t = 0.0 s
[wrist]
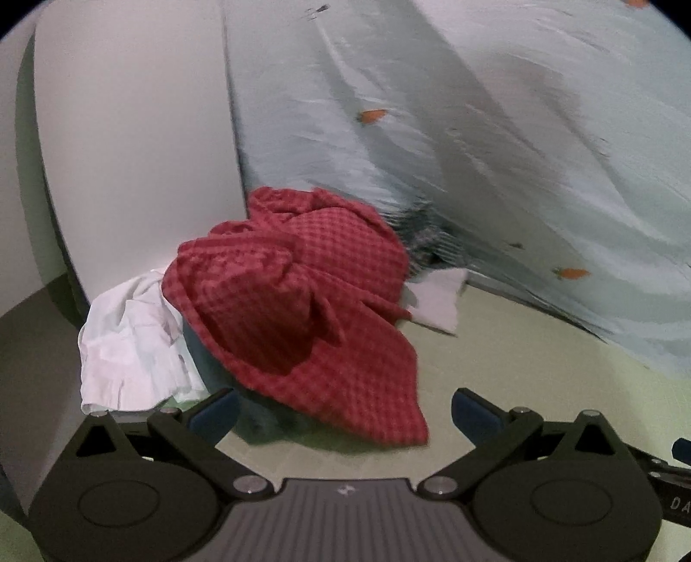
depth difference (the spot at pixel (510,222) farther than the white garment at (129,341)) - 12.2 cm
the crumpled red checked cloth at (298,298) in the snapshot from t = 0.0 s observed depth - 34.3 cm
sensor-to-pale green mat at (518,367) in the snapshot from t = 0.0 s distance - 44.7 cm
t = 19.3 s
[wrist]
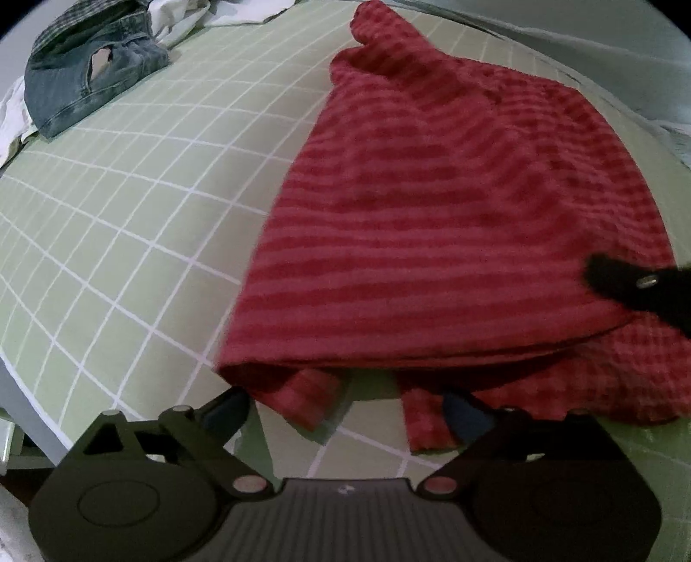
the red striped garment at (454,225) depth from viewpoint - 14.7 cm
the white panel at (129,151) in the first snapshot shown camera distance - 45.1 cm
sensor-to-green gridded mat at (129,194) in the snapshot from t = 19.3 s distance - 16.8 cm
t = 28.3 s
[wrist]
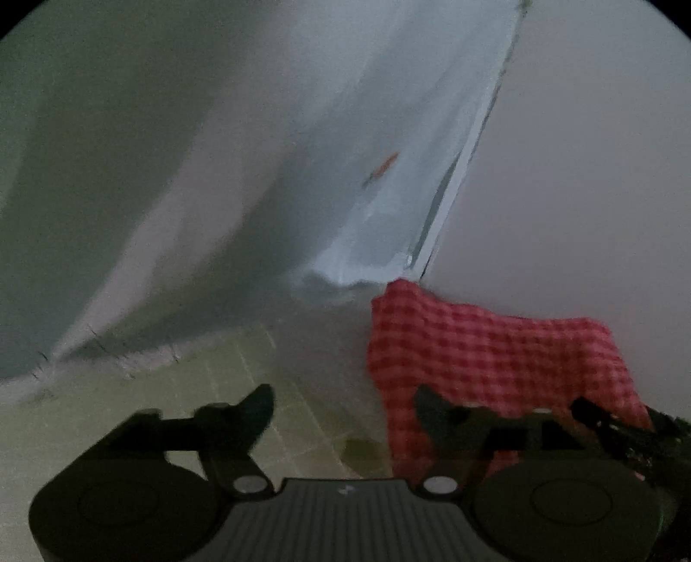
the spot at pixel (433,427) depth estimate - 11.0 cm
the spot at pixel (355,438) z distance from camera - 22.5 cm
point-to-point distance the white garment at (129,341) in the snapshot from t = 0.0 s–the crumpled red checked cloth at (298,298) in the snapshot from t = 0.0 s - 29.6 cm
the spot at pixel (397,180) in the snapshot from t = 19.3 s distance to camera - 15.3 cm
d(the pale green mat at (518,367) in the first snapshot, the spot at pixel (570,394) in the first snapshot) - 9.7 cm
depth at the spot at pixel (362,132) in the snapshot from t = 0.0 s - 54.2 cm
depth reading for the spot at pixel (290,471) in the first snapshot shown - 30.5 cm
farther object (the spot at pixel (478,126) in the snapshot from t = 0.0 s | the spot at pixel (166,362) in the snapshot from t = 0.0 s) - the spot at pixel (478,126) in the snapshot from t = 0.0 s
